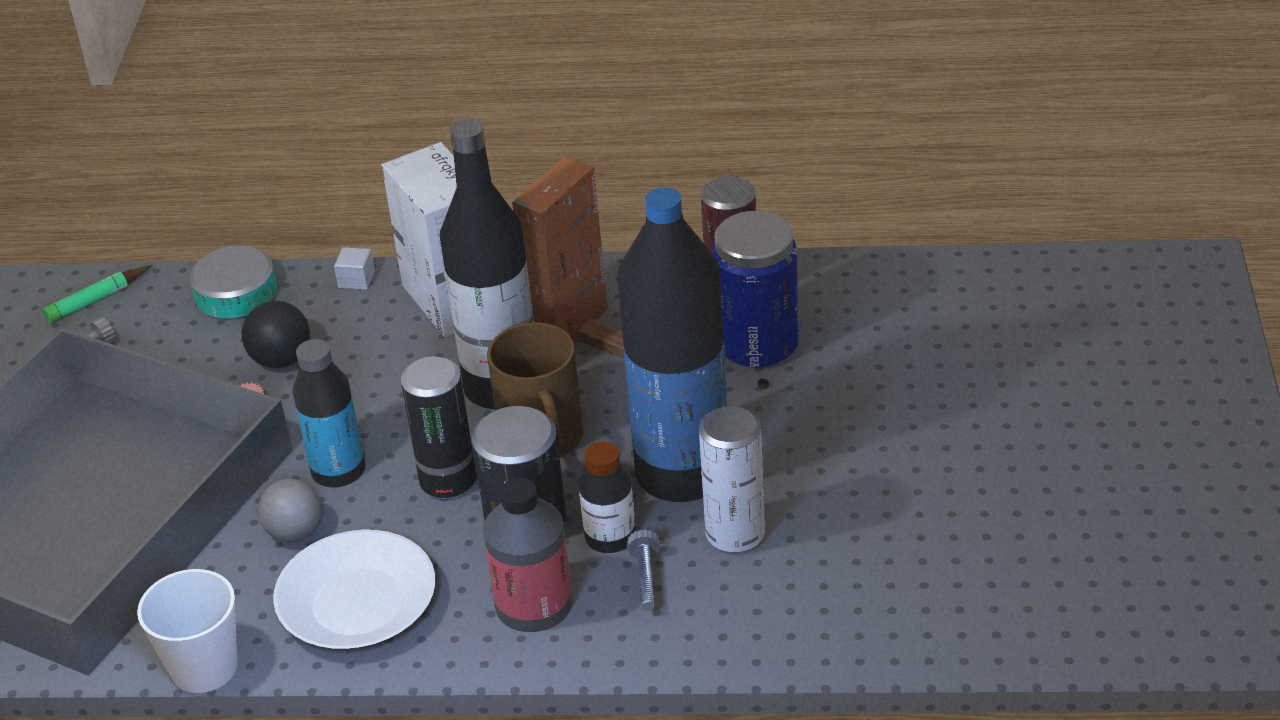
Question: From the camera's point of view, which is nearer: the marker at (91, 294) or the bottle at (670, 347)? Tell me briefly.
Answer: the bottle

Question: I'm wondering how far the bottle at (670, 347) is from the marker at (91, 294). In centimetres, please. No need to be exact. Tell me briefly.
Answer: It's about 71 cm.

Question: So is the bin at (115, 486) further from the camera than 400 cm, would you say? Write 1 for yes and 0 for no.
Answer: 0

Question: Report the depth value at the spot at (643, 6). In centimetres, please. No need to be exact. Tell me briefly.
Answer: The spot at (643, 6) sits about 393 cm away.

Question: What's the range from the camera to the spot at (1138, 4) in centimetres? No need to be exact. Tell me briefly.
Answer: Roughly 383 cm from the viewpoint.

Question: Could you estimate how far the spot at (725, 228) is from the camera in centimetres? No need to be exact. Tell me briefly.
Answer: Close to 208 cm.

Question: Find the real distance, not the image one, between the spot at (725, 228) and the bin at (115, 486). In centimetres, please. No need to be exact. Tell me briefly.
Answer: Just about 62 cm.

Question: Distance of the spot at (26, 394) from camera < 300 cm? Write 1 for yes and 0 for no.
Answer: 1

